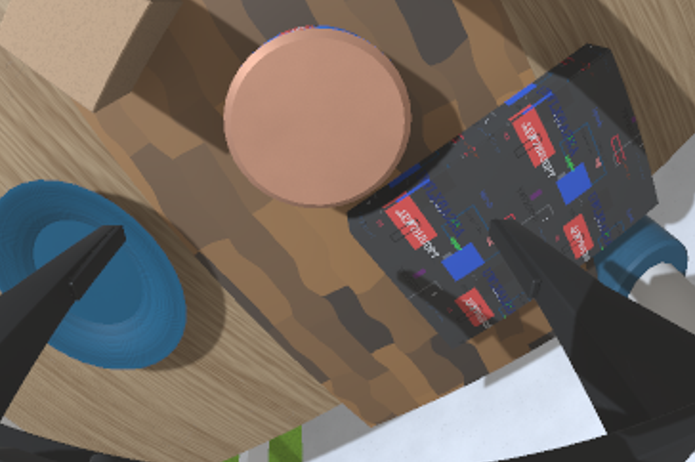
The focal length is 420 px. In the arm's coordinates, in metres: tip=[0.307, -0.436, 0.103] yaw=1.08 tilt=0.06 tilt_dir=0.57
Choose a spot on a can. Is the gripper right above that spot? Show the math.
Can: pixel (317, 117)
Where the gripper would land: (304, 143)
Error right in the picture ≈ 0.006 m
Error up in the picture ≈ 0.011 m
Picture right, in the arm's axes = (cos(yaw), sin(yaw)) = (cos(1.08), sin(1.08)) = (0.471, 0.882)
Picture up, in the arm's axes = (-sin(yaw), cos(yaw)) = (-0.882, 0.471)
Move = error right × picture right + error up × picture up = 0.006 × (0.471, 0.882) + 0.011 × (-0.882, 0.471) = (-0.007, 0.010) m
Goal = tip + move = (0.307, -0.436) + (-0.007, 0.010) = (0.300, -0.426) m
Distance to move = √((-0.007)² + 0.010²) = 0.012 m
Lined up (within 0.02 m)? 0.012 < 0.02, so yes
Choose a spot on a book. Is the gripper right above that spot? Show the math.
Book: pixel (524, 172)
Where the gripper would land: (304, 143)
Error right in the picture ≈ 0.116 m
Error up in the picture ≈ -0.023 m
Picture right, in the arm's axes = (cos(yaw), sin(yaw)) = (cos(1.08), sin(1.08)) = (0.471, 0.882)
Picture up, in the arm's axes = (-sin(yaw), cos(yaw)) = (-0.882, 0.471)
Move = error right × picture right + error up × picture up = 0.116 × (0.471, 0.882) + (-0.023) × (-0.882, 0.471) = (0.075, 0.091) m
Goal = tip + move = (0.307, -0.436) + (0.075, 0.091) = (0.382, -0.345) m
Distance to move = √(0.075² + 0.091²) = 0.118 m
Lined up (within 0.02 m)? 0.118 ≥ 0.02, so no
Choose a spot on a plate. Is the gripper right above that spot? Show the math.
Plate: pixel (121, 298)
Where the gripper would land: (304, 143)
Error right in the picture ≈ -0.132 m
Error up in the picture ≈ -0.113 m
Picture right, in the arm's axes = (cos(yaw), sin(yaw)) = (cos(1.08), sin(1.08)) = (0.471, 0.882)
Picture up, in the arm's axes = (-sin(yaw), cos(yaw)) = (-0.882, 0.471)
Move = error right × picture right + error up × picture up = -0.132 × (0.471, 0.882) + (-0.113) × (-0.882, 0.471) = (0.037, -0.170) m
Goal = tip + move = (0.307, -0.436) + (0.037, -0.170) = (0.344, -0.606) m
Distance to move = √(0.037² + (-0.170)²) = 0.174 m
Lined up (within 0.02 m)? 0.174 ≥ 0.02, so no
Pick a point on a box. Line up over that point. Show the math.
Box: pixel (84, 20)
Where the gripper would land: (304, 143)
Error right in the picture ≈ -0.091 m
Error up in the picture ≈ 0.064 m
Picture right, in the arm's axes = (cos(yaw), sin(yaw)) = (cos(1.08), sin(1.08)) = (0.471, 0.882)
Picture up, in the arm's axes = (-sin(yaw), cos(yaw)) = (-0.882, 0.471)
Move = error right × picture right + error up × picture up = -0.091 × (0.471, 0.882) + 0.064 × (-0.882, 0.471) = (-0.099, -0.050) m
Goal = tip + move = (0.307, -0.436) + (-0.099, -0.050) = (0.208, -0.486) m
Distance to move = √((-0.099)² + (-0.050)²) = 0.111 m
Lined up already (within 0.02 m)? 0.111 ≥ 0.02, so no
